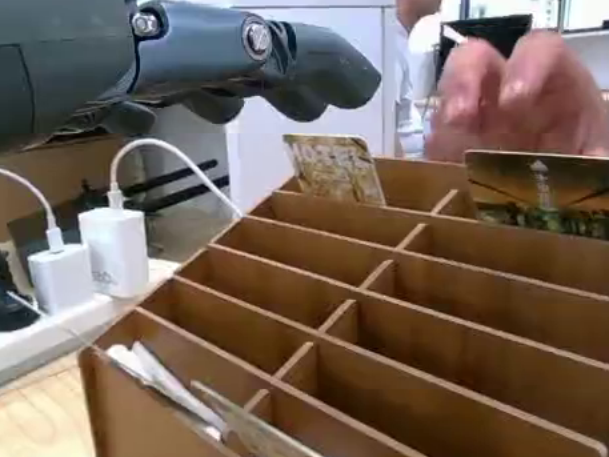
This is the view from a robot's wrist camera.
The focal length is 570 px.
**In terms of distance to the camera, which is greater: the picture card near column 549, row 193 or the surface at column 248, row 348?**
the surface at column 248, row 348

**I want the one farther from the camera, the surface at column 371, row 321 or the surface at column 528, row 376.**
the surface at column 371, row 321

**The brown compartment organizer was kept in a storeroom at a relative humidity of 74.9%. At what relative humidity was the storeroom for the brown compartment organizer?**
74.9%

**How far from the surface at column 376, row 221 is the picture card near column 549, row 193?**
0.081m

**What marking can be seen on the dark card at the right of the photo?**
It has a small pale emblem with lettering beneath it, above a golden and green scene.

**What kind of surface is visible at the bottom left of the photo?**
A light wooden tabletop

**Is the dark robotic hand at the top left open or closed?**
It looks open, with its fingers extended and nothing held in them.

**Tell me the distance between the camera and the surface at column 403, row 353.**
0.221m

